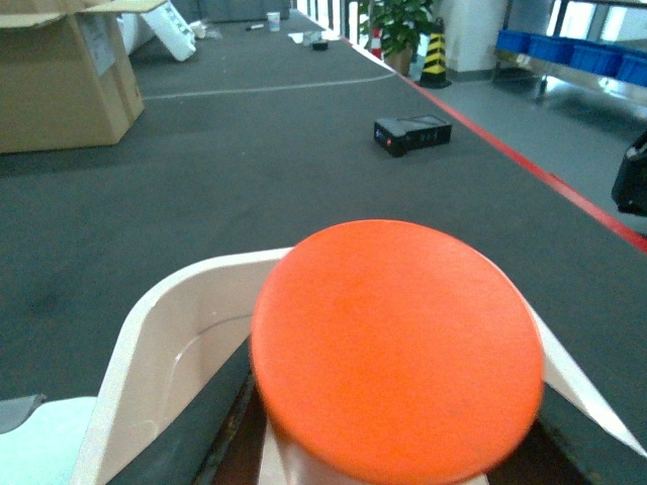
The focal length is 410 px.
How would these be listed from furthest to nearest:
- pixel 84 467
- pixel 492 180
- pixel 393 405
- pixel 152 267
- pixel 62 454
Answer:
pixel 492 180 → pixel 152 267 → pixel 62 454 → pixel 84 467 → pixel 393 405

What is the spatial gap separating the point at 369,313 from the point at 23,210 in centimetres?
78.7

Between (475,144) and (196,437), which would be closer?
(196,437)

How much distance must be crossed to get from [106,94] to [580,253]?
916 millimetres

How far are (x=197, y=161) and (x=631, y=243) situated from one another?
2.394 ft

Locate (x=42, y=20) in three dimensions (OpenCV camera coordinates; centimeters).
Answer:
(-45.4, -36.9, 64.8)

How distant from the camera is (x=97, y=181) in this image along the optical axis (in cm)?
74.2

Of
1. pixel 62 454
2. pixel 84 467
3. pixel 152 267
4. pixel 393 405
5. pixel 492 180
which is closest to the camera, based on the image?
pixel 393 405

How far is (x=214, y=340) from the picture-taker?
11.66 inches

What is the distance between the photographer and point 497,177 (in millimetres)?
703

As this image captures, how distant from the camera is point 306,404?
61mm

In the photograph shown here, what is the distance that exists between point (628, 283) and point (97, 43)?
100.6cm

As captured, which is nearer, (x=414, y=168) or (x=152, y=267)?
(x=152, y=267)

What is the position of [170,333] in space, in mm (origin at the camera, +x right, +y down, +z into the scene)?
(-102, 52, 261)

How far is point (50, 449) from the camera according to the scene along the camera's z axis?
0.322 meters

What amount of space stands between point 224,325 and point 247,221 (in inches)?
13.46

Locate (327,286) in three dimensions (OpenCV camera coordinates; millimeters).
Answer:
(-1, 5, 67)

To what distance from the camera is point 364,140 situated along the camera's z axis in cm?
86.1

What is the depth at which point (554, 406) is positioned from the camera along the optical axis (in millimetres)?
69

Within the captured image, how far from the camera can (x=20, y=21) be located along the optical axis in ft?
2.112

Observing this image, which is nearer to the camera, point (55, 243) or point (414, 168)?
point (55, 243)

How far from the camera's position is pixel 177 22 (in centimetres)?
163.9
